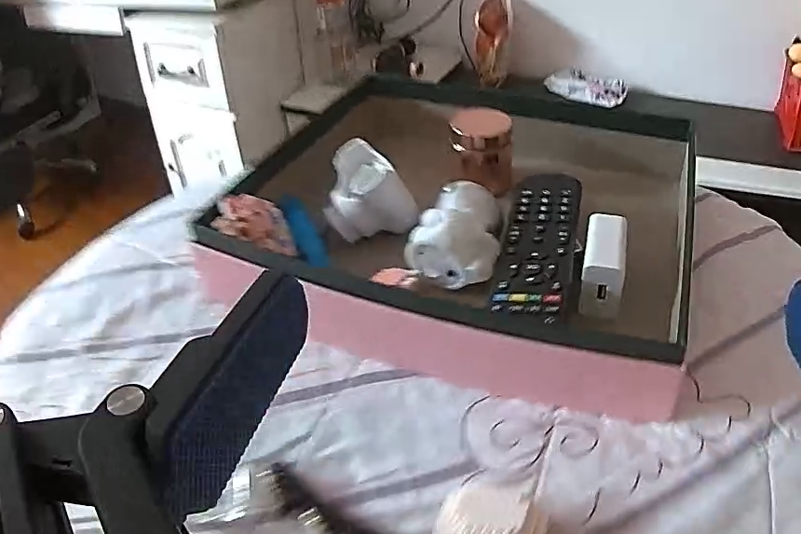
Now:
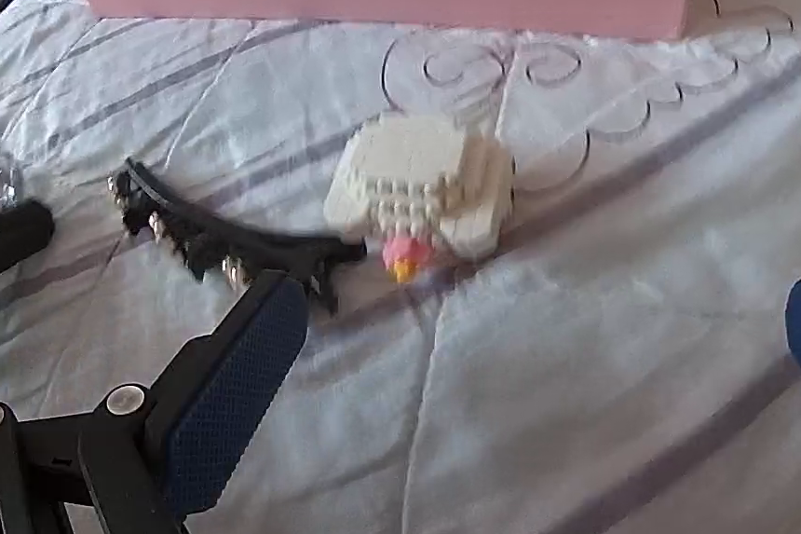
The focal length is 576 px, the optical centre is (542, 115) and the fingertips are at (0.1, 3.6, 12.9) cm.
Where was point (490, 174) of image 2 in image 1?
[539, 527]
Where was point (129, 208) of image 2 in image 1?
[288, 500]
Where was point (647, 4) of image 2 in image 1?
[648, 403]
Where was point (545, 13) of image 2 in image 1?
[577, 400]
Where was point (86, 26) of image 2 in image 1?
[202, 304]
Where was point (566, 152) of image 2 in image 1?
[583, 505]
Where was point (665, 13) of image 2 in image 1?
[658, 410]
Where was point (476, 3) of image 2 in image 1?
[528, 387]
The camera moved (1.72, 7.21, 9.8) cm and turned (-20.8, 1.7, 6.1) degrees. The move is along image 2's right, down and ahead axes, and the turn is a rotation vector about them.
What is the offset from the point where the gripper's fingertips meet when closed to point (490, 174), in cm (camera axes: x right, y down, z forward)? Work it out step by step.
Same point in image 1: (539, 527)
Lens distortion: too large to triangulate
Depth by eye ≈ 13.2 cm
Right of the camera = (x - centre x) × depth / focal length = (490 - 542) × 13.2 / 576 = -1.2 cm
Down from the camera = (y - centre y) × depth / focal length = (174 - 115) × 13.2 / 576 = 1.4 cm
From the fingertips = (right, down, depth) - fingertips = (-1.2, 1.4, 13.2) - (0.1, 3.6, 12.9) = (-1.3, -2.2, 0.3) cm
Between the fingers? no
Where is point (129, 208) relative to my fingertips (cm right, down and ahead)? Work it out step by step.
Same point in image 1: (288, 500)
Lens distortion: too large to triangulate
Depth by eye ≈ 13.4 cm
Right of the camera ≈ -12.0 cm
Down from the camera ≈ 2.7 cm
From the fingertips = (right, down, depth) - fingertips = (-12.0, 2.7, 13.4) - (0.1, 3.6, 12.9) = (-12.1, -0.9, 0.5) cm
Between the fingers? no
